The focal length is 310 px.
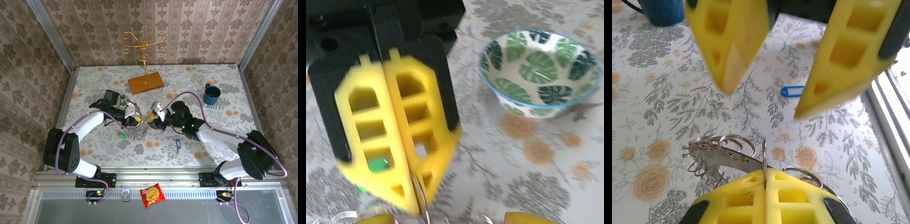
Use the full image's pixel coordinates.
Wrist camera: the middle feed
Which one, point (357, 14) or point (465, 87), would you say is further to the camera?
point (465, 87)

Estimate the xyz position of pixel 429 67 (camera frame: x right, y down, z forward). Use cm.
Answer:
(-1.0, -1.7, 12.2)

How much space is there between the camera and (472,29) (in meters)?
0.469

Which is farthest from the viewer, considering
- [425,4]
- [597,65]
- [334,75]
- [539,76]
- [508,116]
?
[539,76]

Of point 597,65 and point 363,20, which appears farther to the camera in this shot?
point 597,65

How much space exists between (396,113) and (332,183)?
21.5 cm

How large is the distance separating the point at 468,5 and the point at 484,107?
0.230 m

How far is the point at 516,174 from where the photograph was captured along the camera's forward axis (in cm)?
30.1

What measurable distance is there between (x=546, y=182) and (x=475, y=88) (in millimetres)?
142

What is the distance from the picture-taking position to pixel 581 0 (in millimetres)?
518

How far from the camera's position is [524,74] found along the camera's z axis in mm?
377

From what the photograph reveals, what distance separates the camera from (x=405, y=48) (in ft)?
0.386

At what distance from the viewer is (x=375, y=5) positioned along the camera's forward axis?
11.5cm

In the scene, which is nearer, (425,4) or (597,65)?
(425,4)

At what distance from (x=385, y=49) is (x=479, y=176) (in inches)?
8.24

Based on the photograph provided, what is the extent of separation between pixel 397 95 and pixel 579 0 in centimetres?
49.5

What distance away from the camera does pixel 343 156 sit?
0.112 meters

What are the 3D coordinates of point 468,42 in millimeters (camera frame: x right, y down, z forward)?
(20, -99, 446)

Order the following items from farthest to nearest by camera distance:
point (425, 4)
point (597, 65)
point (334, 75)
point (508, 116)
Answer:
1. point (508, 116)
2. point (597, 65)
3. point (425, 4)
4. point (334, 75)

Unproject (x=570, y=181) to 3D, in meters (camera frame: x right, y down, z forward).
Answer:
(0.109, 0.065, 0.294)

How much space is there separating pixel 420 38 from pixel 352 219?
0.211 metres

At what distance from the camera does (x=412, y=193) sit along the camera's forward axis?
0.400 feet

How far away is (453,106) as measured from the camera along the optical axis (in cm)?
12.7
